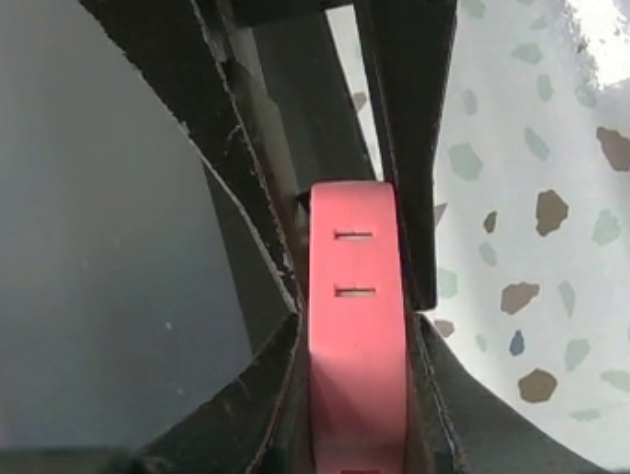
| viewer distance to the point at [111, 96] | 487 millimetres. |
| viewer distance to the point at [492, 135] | 321 millimetres. |
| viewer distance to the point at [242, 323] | 424 millimetres. |
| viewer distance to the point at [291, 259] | 154 millimetres. |
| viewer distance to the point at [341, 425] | 120 millimetres. |
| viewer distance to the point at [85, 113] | 507 millimetres. |
